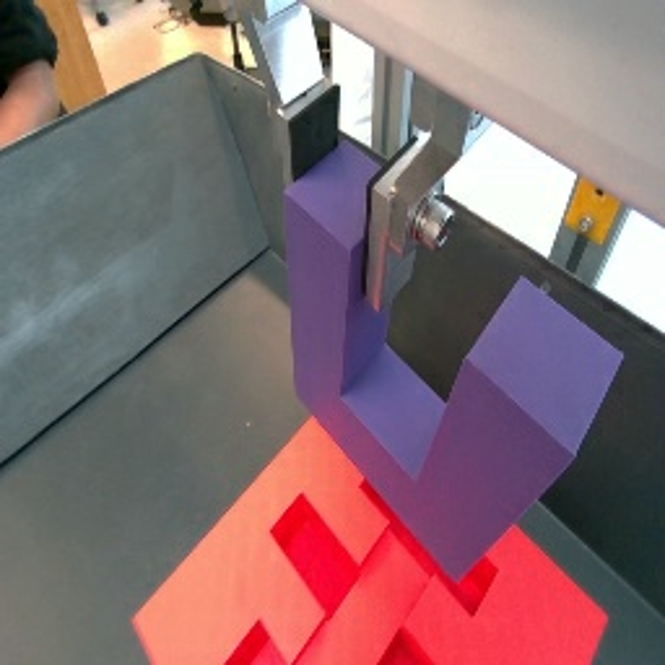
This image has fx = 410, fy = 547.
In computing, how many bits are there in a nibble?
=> Four bits
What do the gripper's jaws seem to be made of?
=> They look like metal, with dark pads on the gripping faces.
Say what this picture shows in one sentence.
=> It shows a robot-style gripper holding a purple U-shaped block over a red slotted piece in a grey bin.
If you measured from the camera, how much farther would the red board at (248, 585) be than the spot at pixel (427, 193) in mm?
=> 180
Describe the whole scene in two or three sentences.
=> A metal gripper holds a purple U-shaped block above a red piece with recessed slots, inside a grey bin with sloping sides. Beyond the bin there are metal frame posts, a yellow bracket and a bright floor. Part of a person's arm in a dark sleeve shows at the upper left.
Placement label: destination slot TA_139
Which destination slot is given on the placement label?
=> TA_139
